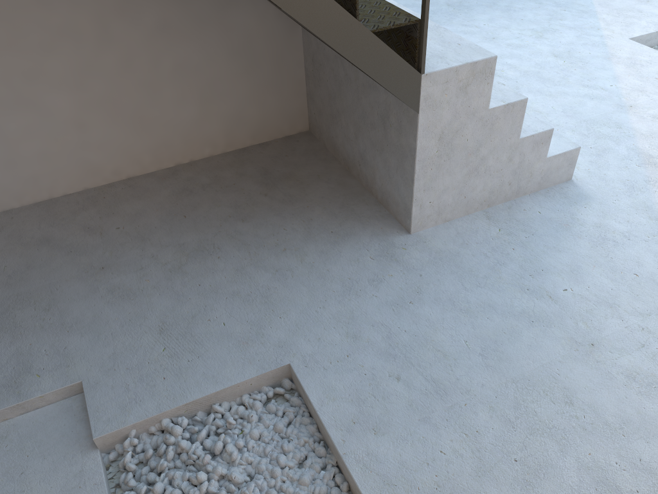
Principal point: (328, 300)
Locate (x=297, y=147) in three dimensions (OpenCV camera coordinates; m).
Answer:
(-0.18, -0.86, 3.20)

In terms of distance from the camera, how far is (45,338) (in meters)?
2.22

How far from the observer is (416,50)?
2037 mm

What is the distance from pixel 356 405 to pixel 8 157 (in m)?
2.10

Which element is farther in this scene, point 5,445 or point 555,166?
point 555,166

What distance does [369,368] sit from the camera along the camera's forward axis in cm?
204

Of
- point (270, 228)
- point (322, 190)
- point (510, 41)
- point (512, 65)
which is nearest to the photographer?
point (270, 228)

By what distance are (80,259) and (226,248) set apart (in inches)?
25.9

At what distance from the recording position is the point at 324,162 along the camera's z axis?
3070 mm

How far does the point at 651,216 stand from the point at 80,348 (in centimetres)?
253

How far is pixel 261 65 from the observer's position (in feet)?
9.77

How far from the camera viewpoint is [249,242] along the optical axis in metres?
2.59

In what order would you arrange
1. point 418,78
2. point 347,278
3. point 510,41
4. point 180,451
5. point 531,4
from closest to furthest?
point 180,451
point 418,78
point 347,278
point 510,41
point 531,4

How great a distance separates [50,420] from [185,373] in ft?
1.62

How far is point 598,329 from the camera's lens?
2.12 m

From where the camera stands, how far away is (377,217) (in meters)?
2.69

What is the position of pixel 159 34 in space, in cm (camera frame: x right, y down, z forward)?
(-80, -125, 267)

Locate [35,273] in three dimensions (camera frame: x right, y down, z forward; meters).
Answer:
(-1.30, -0.12, 2.51)

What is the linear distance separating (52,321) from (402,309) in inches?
55.3

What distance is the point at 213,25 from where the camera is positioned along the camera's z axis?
2.75m

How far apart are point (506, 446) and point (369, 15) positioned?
1543 millimetres

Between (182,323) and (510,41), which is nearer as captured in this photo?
(182,323)

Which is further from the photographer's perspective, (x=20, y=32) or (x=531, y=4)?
(x=531, y=4)
